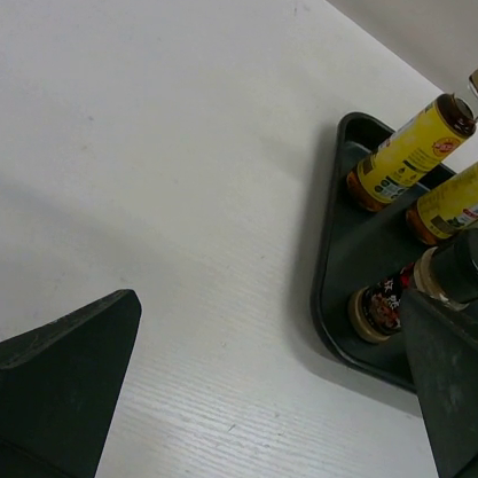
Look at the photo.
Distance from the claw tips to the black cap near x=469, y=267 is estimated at 13.9 cm.
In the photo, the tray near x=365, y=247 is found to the right of the gripper.
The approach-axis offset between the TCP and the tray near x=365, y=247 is 15.0 cm.
